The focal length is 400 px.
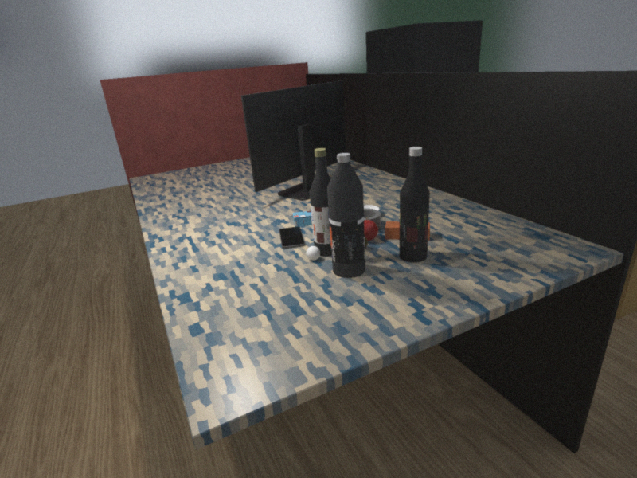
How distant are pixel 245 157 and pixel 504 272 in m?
1.806

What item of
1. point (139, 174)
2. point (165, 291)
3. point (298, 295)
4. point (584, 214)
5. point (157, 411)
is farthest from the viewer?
point (139, 174)

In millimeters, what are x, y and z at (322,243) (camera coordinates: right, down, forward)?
(10, 12, 1142)

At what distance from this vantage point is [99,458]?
146.2cm

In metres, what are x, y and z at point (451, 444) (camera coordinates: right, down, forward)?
(0.467, 0.722, 1.409)

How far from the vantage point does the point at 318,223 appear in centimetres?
112.0

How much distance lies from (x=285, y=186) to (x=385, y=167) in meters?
0.494

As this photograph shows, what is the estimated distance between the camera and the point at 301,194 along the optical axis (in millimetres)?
1670

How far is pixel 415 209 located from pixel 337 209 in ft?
0.688

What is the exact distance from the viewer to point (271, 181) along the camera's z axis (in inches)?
61.71

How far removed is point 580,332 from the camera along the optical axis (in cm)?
121.4

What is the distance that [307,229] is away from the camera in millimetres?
1354

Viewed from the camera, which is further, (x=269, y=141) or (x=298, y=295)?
(x=269, y=141)

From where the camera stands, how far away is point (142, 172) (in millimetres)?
2219

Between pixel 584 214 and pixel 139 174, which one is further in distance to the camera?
pixel 139 174

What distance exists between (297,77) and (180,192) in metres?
1.073

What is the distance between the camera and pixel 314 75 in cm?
234.6
